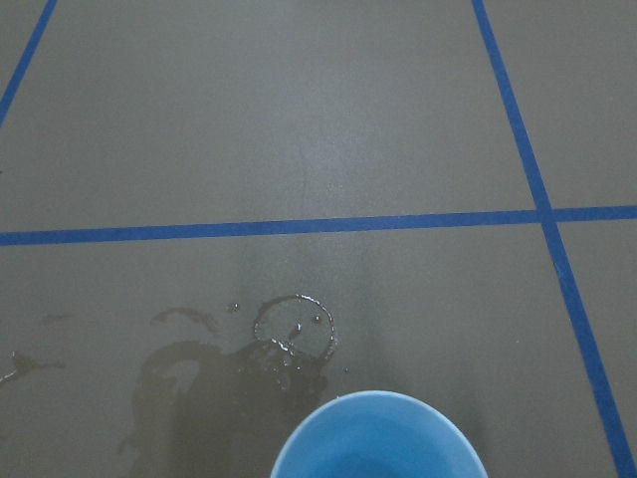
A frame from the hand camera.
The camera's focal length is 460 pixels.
Point 552,63 vs point 508,320: is the first one nearer the camera? Answer: no
Of the two, point 602,145 and point 240,452, which one is farther back? Reply in plain English. Answer: Of the pair point 602,145 and point 240,452, the one farther out is point 602,145.
Given point 498,195 and point 97,361, return the one farther from the camera. Reply in plain English. Answer: When point 498,195 and point 97,361 are compared by camera distance, the farther is point 498,195.
Tell me the distance from the camera to point 429,181. Reply in plain English. Answer: Point 429,181 is at a depth of 333 mm.
What's the 3D distance point 498,195 to point 552,63? Reply in plain English. Answer: A string stretched from point 498,195 to point 552,63 would measure 156 mm.
